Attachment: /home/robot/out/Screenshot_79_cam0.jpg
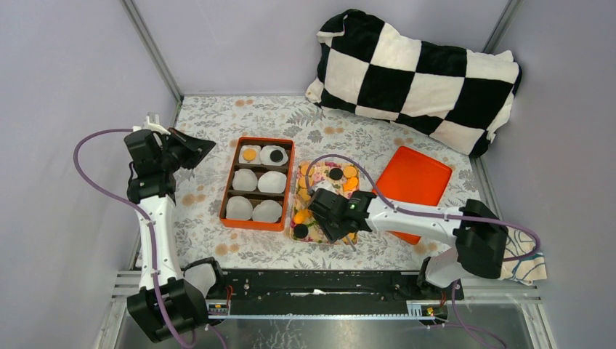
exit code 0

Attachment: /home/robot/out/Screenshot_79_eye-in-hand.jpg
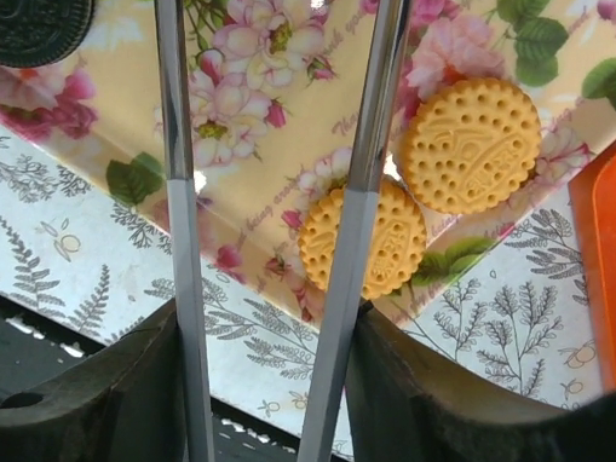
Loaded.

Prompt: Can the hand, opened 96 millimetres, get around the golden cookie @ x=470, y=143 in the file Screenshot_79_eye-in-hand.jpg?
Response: Yes.

